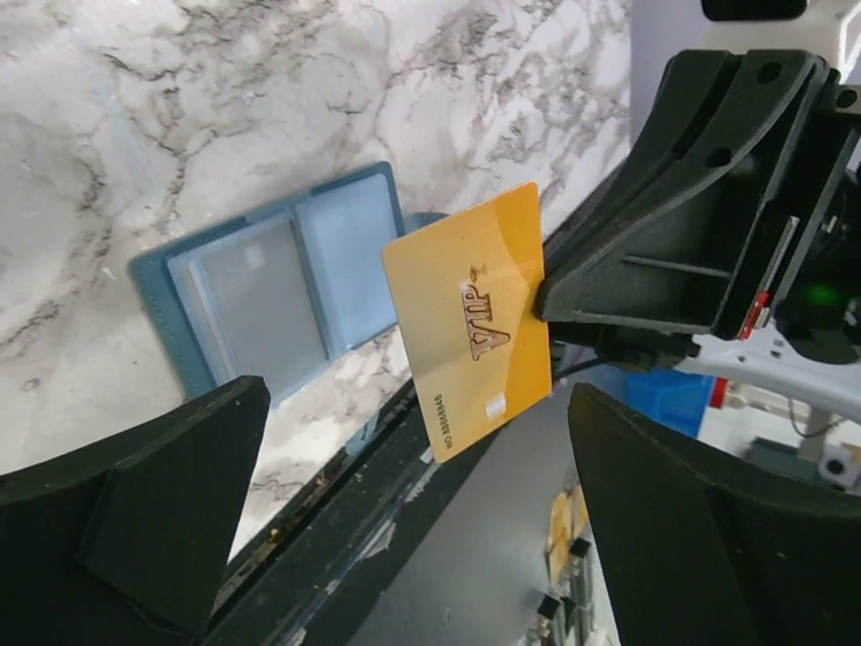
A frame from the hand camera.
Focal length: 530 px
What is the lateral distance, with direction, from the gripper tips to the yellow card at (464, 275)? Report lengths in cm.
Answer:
right: 1.5 cm
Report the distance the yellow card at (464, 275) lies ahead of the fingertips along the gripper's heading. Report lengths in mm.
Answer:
30 mm
